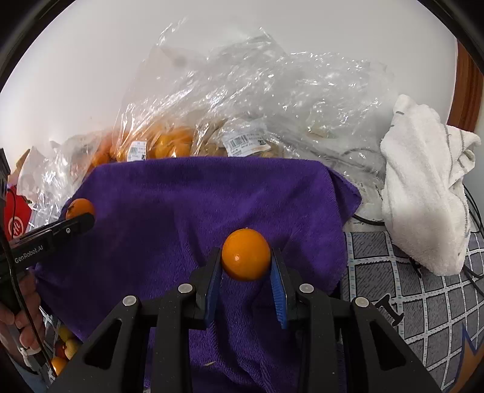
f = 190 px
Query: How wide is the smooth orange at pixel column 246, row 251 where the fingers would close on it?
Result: Probably around 1.1 inches.
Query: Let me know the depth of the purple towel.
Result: 7.4 inches.
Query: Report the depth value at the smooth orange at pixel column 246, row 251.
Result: The smooth orange at pixel column 246, row 251 sits about 4.0 inches away.
